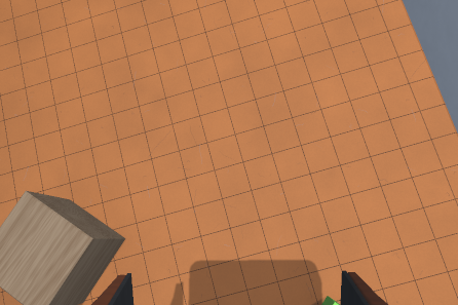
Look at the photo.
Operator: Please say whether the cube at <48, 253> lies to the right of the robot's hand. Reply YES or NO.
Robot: NO
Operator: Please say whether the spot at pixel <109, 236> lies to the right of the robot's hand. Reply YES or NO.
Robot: NO
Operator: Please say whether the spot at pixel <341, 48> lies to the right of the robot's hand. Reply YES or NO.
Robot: YES
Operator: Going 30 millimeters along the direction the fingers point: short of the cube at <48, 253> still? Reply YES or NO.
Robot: YES
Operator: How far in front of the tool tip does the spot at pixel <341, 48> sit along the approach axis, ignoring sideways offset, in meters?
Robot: 0.140 meters
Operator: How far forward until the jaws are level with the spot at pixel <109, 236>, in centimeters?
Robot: 8.7 centimeters
